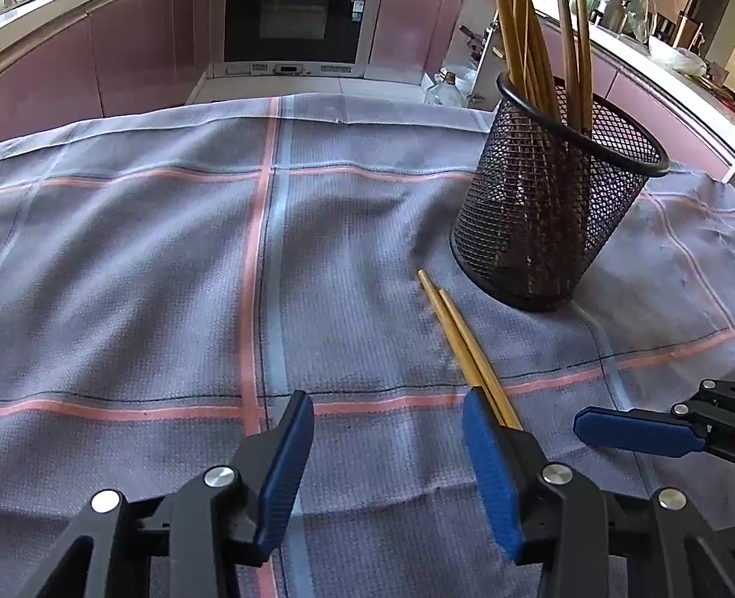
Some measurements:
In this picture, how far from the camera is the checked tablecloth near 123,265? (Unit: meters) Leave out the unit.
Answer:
0.164
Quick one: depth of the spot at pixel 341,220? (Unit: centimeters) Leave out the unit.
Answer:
20.8
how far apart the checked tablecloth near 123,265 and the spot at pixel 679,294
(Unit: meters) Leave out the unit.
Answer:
0.343
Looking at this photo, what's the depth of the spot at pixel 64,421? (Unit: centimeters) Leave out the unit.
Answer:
11.7
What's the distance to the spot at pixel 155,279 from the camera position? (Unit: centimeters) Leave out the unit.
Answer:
16.4
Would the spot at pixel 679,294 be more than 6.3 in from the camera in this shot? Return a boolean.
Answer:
True
